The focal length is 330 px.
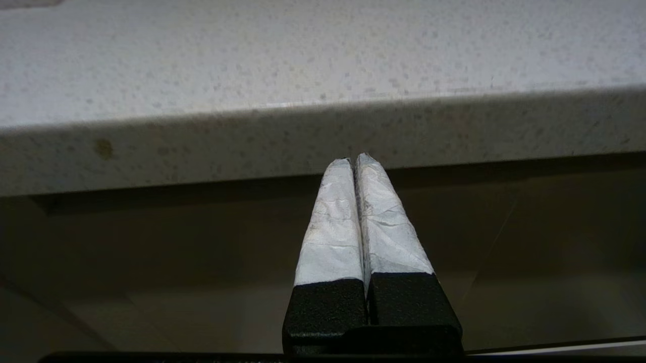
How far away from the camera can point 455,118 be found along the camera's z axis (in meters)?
0.142

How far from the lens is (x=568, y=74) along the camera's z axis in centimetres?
14.3

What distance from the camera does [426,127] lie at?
14.4 centimetres

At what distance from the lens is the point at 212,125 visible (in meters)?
0.138

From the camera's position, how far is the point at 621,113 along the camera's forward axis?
14.6 centimetres

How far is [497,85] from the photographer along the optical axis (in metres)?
0.139

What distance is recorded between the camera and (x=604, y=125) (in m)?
0.149

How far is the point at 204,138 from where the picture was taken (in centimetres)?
14.2
